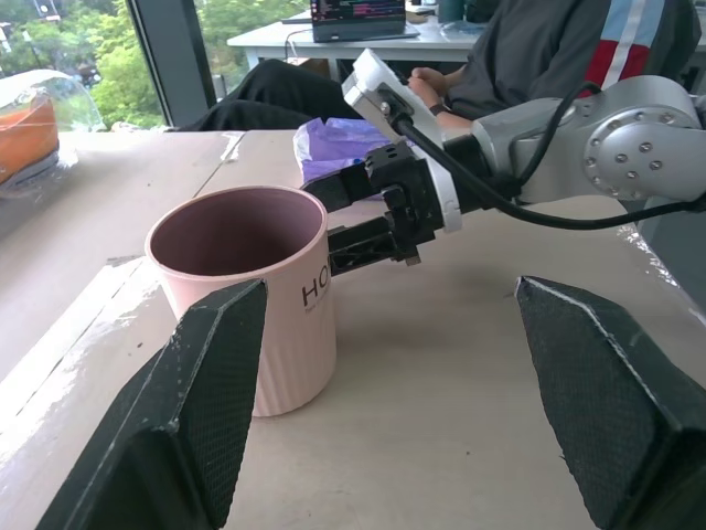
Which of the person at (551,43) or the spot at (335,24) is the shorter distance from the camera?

Of the person at (551,43) and the spot at (335,24), the lower depth value goes to the person at (551,43).

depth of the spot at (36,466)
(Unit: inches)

From the viewpoint of this photo, the spot at (36,466) is 8.3 inches away.

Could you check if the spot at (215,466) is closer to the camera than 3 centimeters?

no

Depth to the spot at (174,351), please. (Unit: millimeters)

The spot at (174,351) is at a depth of 67 millimeters.

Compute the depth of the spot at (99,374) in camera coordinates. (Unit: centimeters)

The camera sees the spot at (99,374) at a depth of 25.5 centimeters.

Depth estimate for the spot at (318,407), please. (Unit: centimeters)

The estimated depth of the spot at (318,407) from the camera is 22.3 centimeters.

